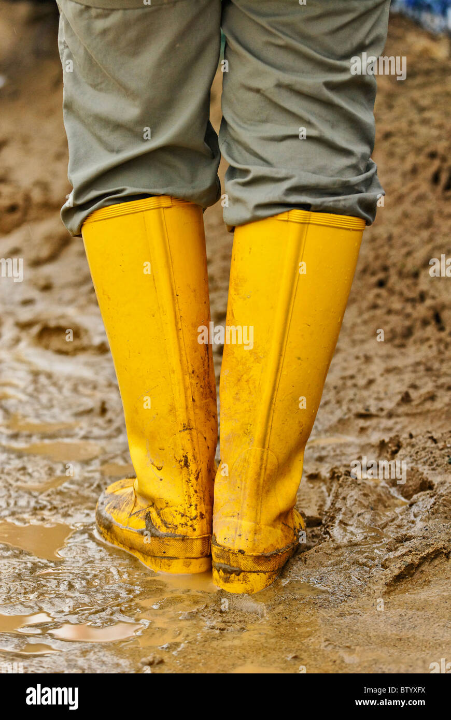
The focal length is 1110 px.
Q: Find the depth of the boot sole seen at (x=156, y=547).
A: About 110.6 cm.
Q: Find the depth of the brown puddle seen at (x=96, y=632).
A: About 99.0 cm.
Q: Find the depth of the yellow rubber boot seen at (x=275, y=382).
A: About 103.1 cm.
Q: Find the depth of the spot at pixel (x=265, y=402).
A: About 103.3 cm.
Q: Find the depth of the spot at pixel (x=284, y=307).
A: About 101.1 cm.
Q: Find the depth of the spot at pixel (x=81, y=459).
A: About 143.9 cm.
